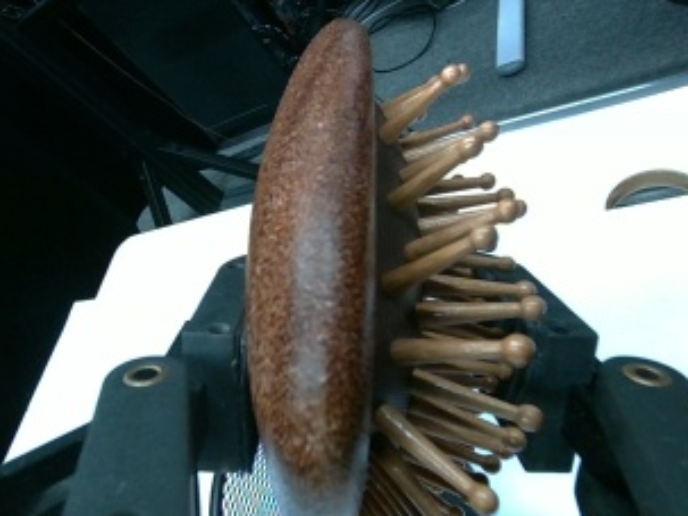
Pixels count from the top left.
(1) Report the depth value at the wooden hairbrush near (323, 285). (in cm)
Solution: 6 centimetres
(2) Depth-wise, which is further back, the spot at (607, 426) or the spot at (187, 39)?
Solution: the spot at (187, 39)
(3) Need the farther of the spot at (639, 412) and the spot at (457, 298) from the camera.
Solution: the spot at (457, 298)
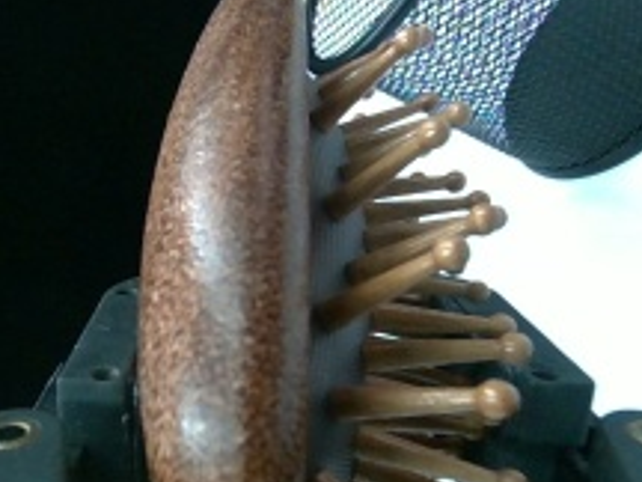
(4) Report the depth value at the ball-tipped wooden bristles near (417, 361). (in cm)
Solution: 8 centimetres
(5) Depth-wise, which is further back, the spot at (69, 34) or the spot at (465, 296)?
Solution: the spot at (69, 34)
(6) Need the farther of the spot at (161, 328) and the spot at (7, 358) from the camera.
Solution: the spot at (7, 358)
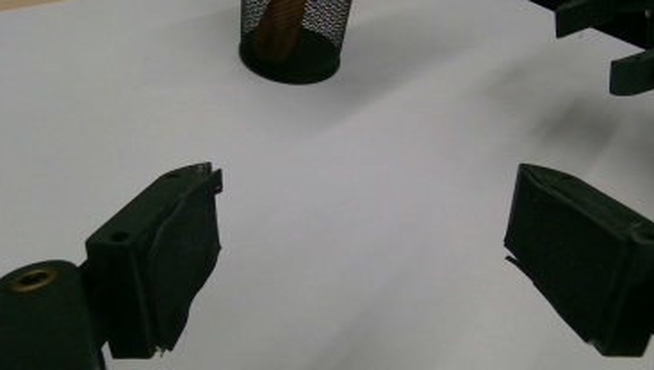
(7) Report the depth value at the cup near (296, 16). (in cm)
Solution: 26 centimetres
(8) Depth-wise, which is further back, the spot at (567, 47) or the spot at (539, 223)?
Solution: the spot at (567, 47)
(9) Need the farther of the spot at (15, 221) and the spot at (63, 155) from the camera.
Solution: the spot at (63, 155)
